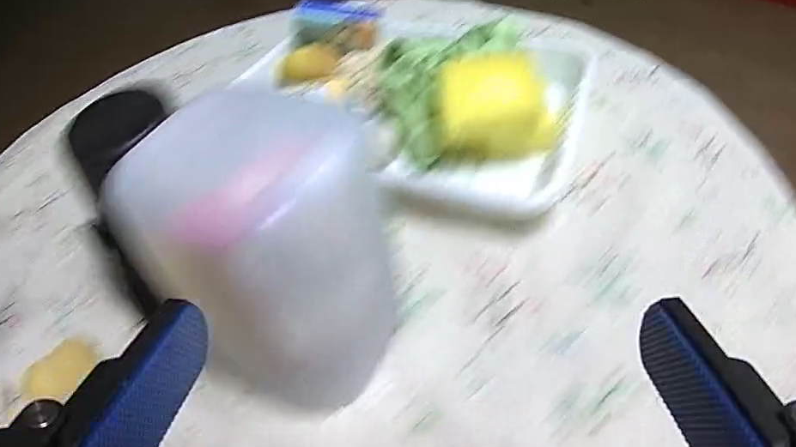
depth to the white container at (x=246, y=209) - 0.17 metres.
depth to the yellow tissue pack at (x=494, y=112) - 0.33 metres.
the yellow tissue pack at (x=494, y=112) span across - 0.07 metres.
